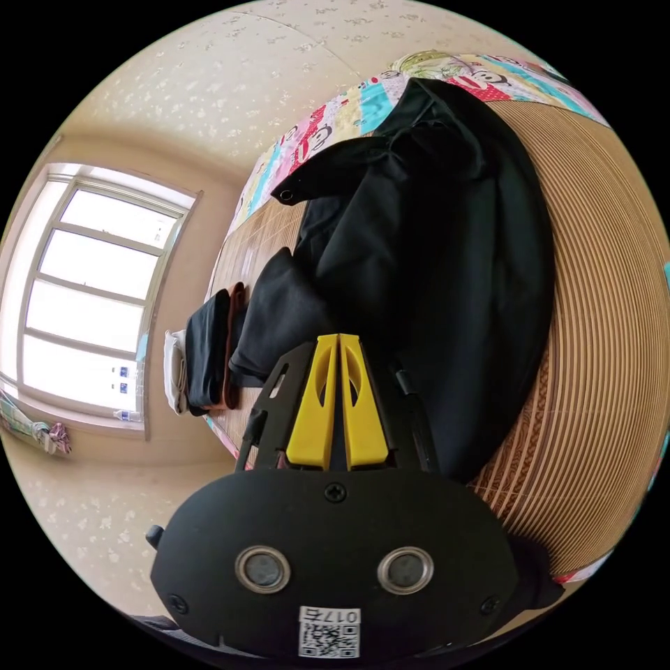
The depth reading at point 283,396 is 7.9cm.
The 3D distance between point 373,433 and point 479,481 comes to 19.5cm.
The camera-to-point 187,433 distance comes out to 118.4cm.
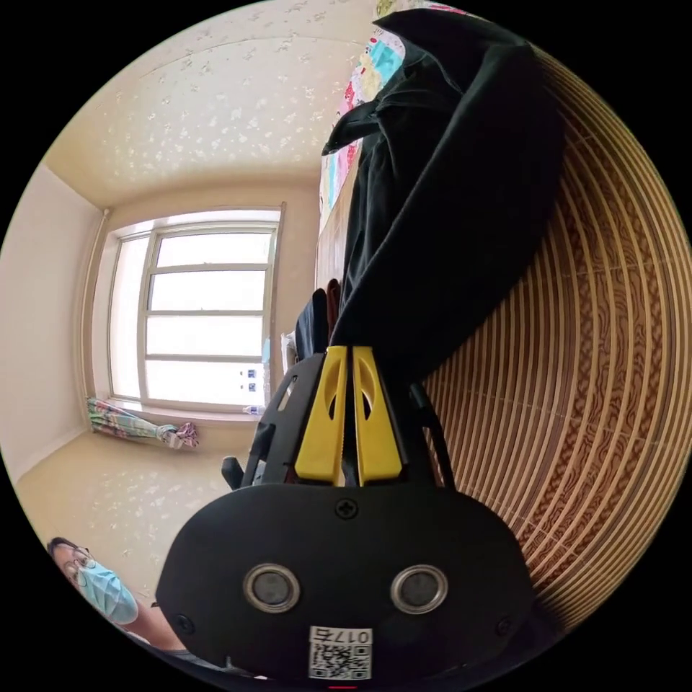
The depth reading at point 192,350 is 164.0cm.
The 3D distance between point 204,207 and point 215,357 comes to 145.5cm.
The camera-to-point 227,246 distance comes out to 163.8cm.
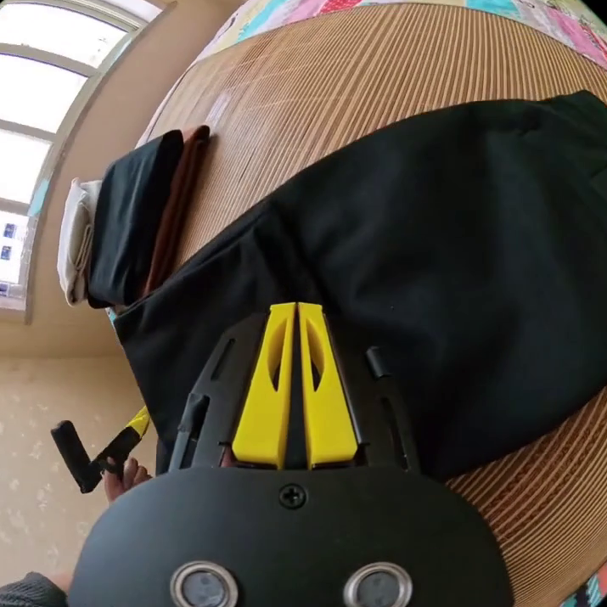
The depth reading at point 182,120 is 46.5cm.
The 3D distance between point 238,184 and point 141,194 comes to 18.5cm.
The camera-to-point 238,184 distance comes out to 30.4cm.
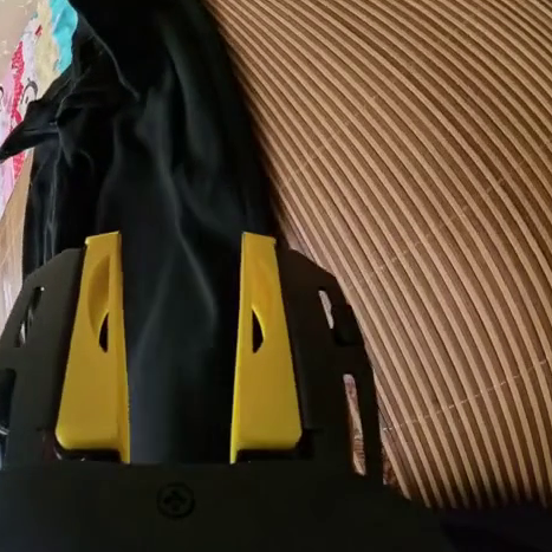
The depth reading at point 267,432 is 6.7cm.
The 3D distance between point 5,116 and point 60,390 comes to 132.1cm.
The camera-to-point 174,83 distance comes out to 29.7cm.
